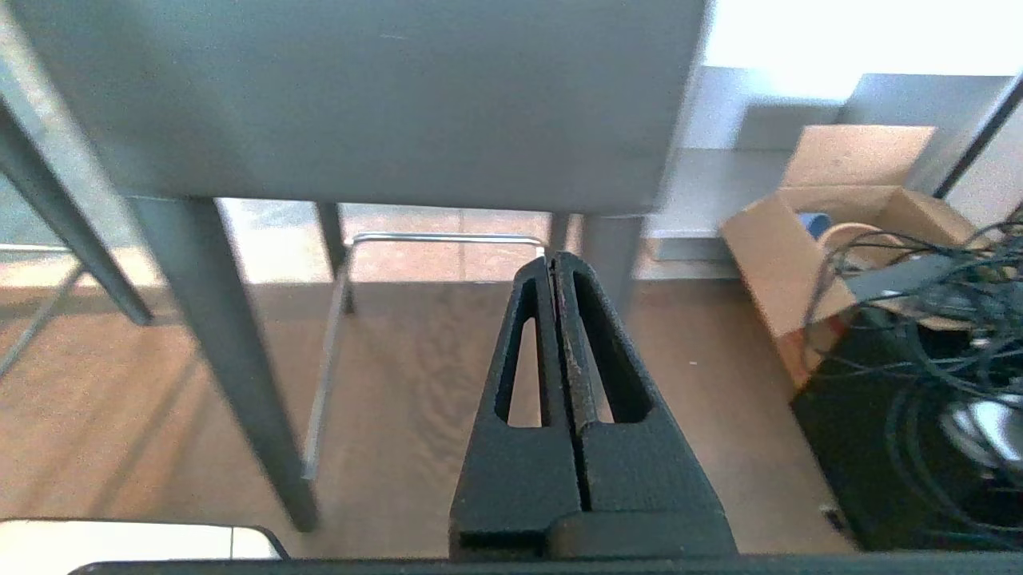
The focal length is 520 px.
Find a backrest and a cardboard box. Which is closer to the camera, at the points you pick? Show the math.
Backrest: pixel (420, 102), depth ≈ 29.6 cm
Cardboard box: pixel (850, 162), depth ≈ 96.3 cm
Comparison: 29.6 < 96.3
Closer: backrest
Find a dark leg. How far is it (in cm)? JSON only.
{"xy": [179, 222], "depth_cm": 35.9}
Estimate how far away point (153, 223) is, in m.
0.352
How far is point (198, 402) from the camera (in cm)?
83.8
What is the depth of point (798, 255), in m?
0.872
